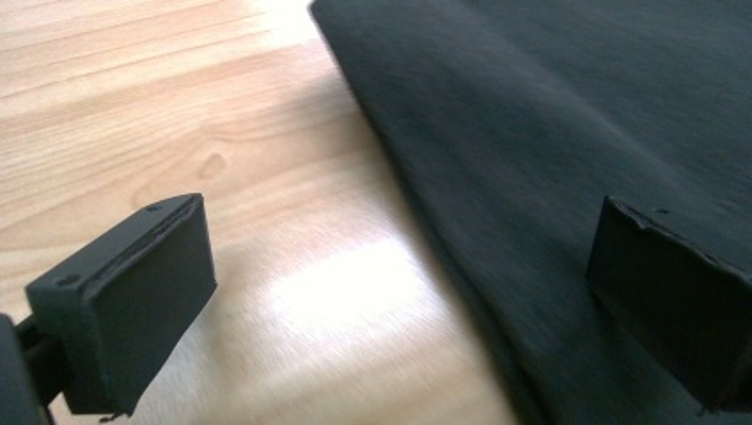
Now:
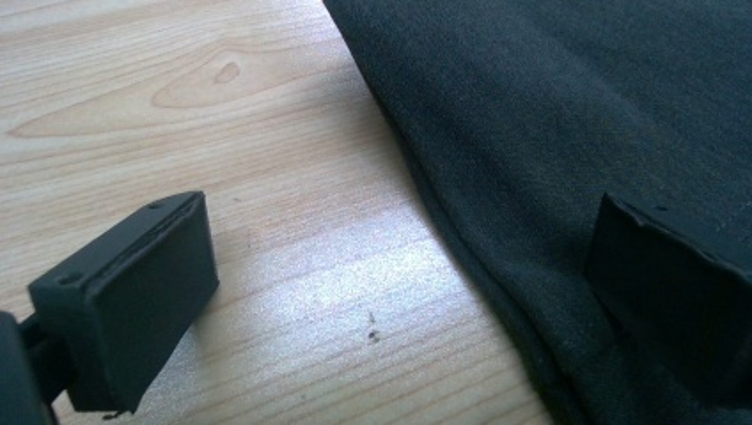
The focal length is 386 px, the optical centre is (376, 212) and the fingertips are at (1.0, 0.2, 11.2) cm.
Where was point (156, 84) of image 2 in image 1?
[136, 181]
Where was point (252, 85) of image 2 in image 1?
[239, 180]
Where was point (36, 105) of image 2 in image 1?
[4, 212]
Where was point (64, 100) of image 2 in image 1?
[36, 204]
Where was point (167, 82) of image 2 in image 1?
[148, 179]
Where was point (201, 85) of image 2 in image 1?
[184, 182]
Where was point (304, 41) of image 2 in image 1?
[291, 126]
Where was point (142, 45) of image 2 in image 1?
[119, 136]
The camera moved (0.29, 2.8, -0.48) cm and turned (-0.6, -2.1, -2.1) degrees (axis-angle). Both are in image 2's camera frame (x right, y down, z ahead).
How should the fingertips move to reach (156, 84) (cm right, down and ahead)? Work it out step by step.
Match in image 1: (136, 181)
Lens distortion: small
Without the rotation = (136, 181) rotated by (0.6, 2.1, 2.1) degrees = (156, 169)
Disparity in y = 169 - 84 = 85 px
Pixels from centre = 169 - 212 = -43 px
Depth = (focal length × move down - pixels from centre × move ahead) / disparity = (386 × 2.8 - (-43) × (-0.48)) / 85 = (1080.8 - 20.64) / 85 = 1060.16 / 85 = 12.5 cm
Right of the camera = (x - centre x) × depth / focal length = (156 - 376) × 12.5 / 386 = -7.1 cm
Down from the camera = (y - centre y) × depth / focal length = (84 - 212) × 12.5 / 386 = -4.1 cm
Offset = (right, down, depth) - fingertips = (-7.1, -4.1, 12.5) - (1.0, 0.2, 11.2) = (-8.1, -4.3, 1.3) cm
Between the fingers? no
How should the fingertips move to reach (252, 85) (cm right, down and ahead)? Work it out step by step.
Match in image 1: (239, 180)
Lens distortion: small
Without the rotation = (239, 180) rotated by (0.6, 2.1, 2.1) degrees = (256, 172)
Disparity in y = 172 - 85 = 87 px
Pixels from centre = 172 - 212 = -40 px
Depth = (focal length × move down - pixels from centre × move ahead) / disparity = (386 × 2.8 - (-40) × (-0.48)) / 87 = (1080.8 - 19.2) / 87 = 1061.6 / 87 = 12.2 cm
Right of the camera = (x - centre x) × depth / focal length = (252 - 376) × 12.2 / 386 = -3.9 cm
Down from the camera = (y - centre y) × depth / focal length = (85 - 212) × 12.2 / 386 = -4.0 cm
Offset = (right, down, depth) - fingertips = (-3.9, -4.0, 12.2) - (1.0, 0.2, 11.2) = (-4.9, -4.2, 1.0) cm
Between the fingers? no
